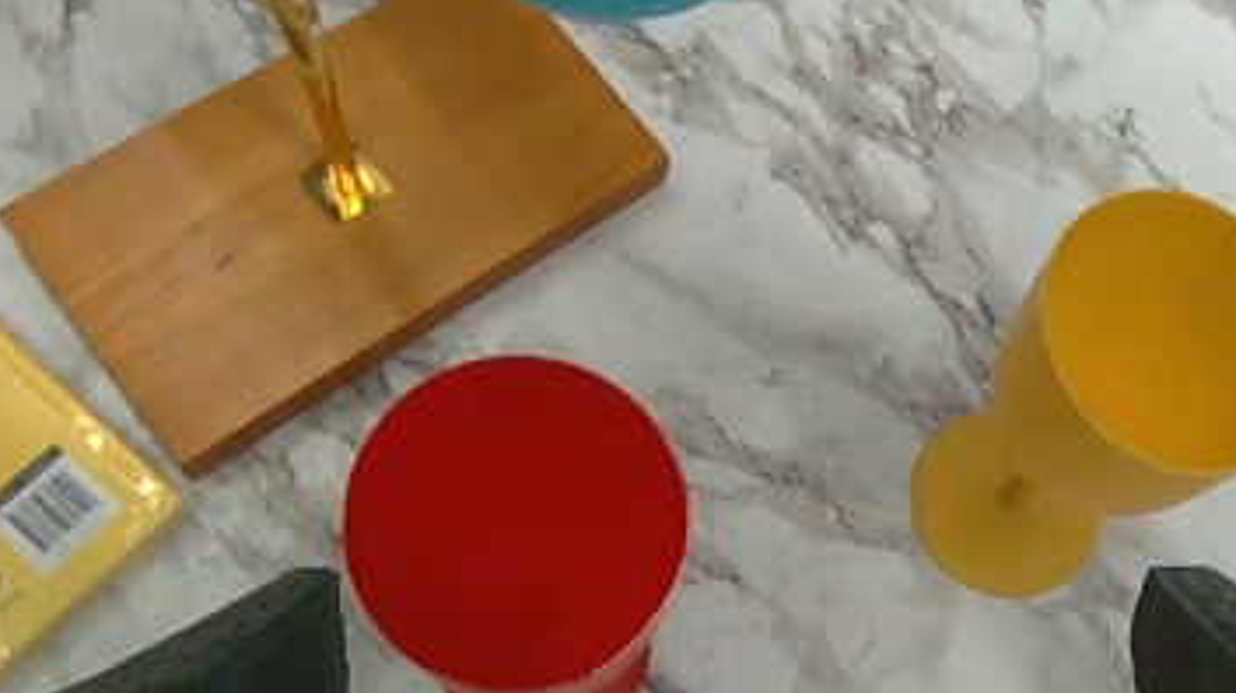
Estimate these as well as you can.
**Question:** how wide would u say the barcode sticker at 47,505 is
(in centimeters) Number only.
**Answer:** 3.2

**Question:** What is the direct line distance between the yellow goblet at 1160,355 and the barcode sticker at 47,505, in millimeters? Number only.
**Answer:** 368

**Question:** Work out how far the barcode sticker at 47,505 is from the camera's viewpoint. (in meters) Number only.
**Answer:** 0.458

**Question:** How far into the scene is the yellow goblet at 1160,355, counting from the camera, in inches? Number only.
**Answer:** 16.8

